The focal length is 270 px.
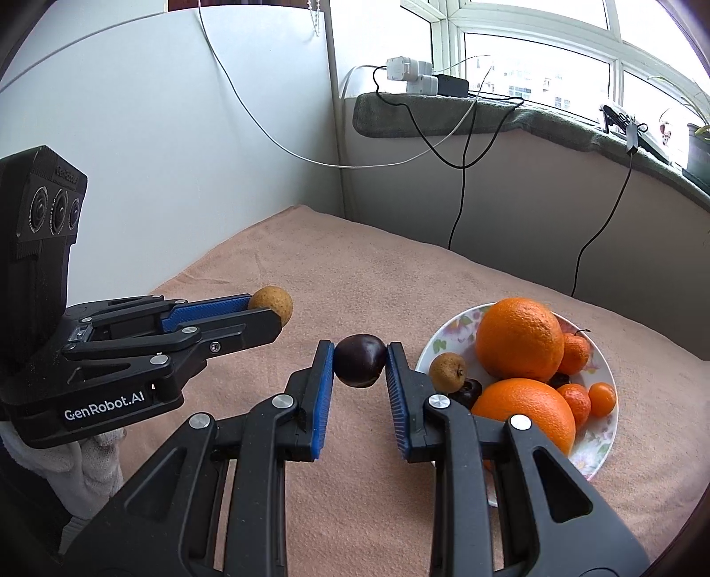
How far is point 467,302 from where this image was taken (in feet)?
0.893

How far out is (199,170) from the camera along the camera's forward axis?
314 mm

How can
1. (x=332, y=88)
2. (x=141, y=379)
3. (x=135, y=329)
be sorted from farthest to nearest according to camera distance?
(x=332, y=88) → (x=135, y=329) → (x=141, y=379)

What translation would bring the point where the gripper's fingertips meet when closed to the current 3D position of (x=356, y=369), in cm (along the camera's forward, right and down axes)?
(-2.1, -0.1, 0.0)

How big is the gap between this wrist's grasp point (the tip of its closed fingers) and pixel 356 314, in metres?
0.146

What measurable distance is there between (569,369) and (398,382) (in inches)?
6.71

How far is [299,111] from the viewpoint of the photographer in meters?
0.413

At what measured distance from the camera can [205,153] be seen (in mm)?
310

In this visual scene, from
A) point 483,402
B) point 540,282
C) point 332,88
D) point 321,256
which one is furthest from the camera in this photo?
point 332,88

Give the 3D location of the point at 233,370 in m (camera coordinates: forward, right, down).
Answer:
(0.225, -0.114, 0.084)

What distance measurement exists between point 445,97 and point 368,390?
16.84 inches

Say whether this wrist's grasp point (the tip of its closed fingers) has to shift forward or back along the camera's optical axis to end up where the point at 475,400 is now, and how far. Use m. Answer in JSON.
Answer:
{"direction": "forward", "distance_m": 0.033}

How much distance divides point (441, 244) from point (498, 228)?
0.391 ft

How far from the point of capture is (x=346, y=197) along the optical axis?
0.596 m

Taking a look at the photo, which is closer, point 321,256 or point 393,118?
point 321,256

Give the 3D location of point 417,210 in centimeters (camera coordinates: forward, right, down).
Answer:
(49.2, 11.4, -13.0)

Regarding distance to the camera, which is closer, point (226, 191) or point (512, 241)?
point (226, 191)

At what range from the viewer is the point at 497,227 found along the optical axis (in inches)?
15.96

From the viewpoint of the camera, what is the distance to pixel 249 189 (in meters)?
0.399

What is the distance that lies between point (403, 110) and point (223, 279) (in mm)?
391

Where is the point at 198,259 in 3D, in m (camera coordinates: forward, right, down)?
(0.363, -0.240, -0.031)

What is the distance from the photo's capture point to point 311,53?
36.5 centimetres

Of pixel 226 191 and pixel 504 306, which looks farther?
pixel 226 191

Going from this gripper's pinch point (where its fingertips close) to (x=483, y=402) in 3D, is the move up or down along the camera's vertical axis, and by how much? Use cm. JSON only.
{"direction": "down", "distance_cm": 4.0}

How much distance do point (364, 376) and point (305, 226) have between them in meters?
0.352

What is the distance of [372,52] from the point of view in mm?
468

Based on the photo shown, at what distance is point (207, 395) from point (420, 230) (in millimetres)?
448
